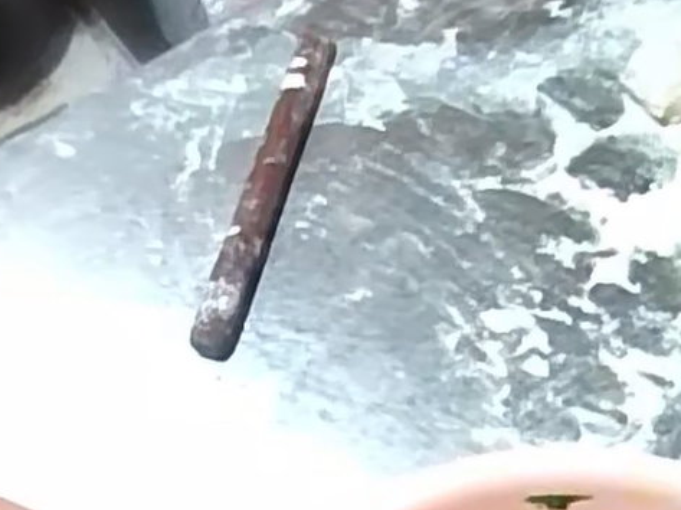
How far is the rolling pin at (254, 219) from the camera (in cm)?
65.5
